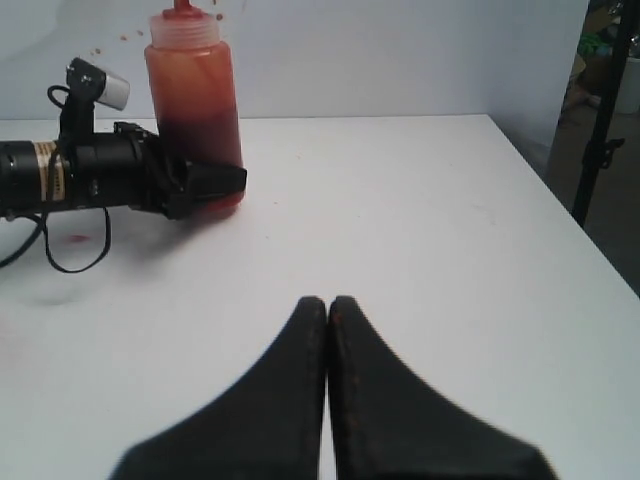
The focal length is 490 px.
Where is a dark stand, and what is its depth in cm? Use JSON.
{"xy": [601, 149], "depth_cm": 73.1}
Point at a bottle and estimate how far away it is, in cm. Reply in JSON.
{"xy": [187, 57], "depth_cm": 40.5}
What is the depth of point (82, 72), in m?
0.362
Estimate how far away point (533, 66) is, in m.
0.654
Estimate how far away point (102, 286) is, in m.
0.404
